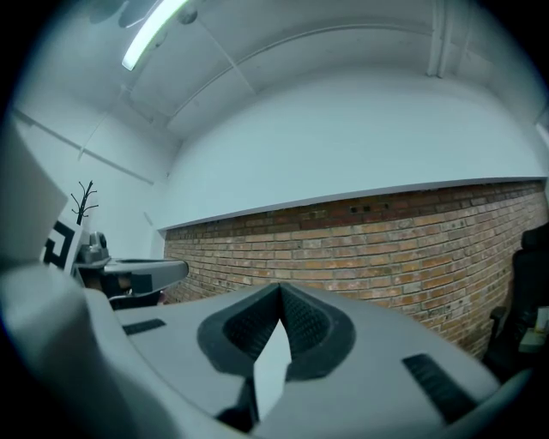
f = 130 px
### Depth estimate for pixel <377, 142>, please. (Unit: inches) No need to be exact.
23

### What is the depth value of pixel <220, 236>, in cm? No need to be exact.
104

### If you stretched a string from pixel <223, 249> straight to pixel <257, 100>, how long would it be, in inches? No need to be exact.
66

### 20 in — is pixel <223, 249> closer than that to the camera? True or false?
false

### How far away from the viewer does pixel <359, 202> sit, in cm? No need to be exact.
68

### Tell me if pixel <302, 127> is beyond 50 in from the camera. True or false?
false

